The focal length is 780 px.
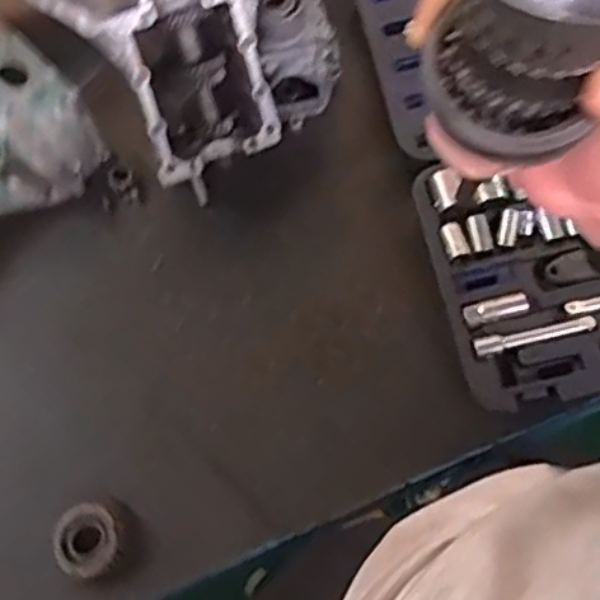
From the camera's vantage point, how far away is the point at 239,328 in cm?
81.8

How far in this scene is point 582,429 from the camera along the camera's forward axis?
741 mm

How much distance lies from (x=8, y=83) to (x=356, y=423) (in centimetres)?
50.2

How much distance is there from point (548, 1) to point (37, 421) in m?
0.77

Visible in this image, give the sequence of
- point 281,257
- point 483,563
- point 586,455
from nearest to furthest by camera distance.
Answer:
point 483,563 < point 586,455 < point 281,257

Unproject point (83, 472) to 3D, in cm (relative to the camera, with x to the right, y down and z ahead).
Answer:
(-23.0, 18.2, 84.5)

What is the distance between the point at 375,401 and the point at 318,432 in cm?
6.6

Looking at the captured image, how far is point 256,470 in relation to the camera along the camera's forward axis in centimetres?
79.2

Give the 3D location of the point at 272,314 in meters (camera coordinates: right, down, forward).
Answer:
(-0.028, 0.015, 0.814)

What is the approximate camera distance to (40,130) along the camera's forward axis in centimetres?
82.0

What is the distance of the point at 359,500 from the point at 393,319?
0.18 metres

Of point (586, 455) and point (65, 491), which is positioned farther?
point (65, 491)

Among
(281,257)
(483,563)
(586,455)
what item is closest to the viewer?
(483,563)

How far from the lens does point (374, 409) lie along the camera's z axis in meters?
0.79

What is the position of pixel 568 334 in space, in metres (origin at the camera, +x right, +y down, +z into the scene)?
(0.262, 0.034, 0.752)

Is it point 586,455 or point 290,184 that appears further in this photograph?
point 290,184

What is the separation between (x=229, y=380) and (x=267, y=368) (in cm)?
4.1

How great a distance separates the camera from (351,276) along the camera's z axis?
81.3cm

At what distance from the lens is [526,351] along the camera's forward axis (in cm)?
75.9

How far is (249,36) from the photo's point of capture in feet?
2.52

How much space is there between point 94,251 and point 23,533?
11.95 inches

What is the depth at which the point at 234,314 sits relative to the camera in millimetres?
820
